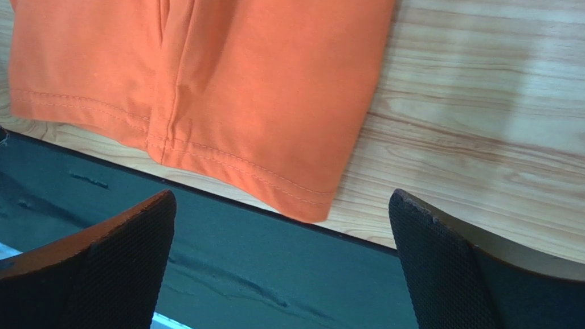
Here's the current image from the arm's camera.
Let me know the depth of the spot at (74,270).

The spot at (74,270) appears at a camera distance of 3.2 inches.

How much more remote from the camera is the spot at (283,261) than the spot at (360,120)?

The difference in camera distance, the spot at (283,261) minus the spot at (360,120), is 2.1 inches.

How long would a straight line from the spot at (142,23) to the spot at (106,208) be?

The actual distance between the spot at (142,23) and the spot at (106,208) is close to 5.5 inches.

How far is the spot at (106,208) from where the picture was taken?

The range from the camera to the spot at (106,208) is 10.3 inches.

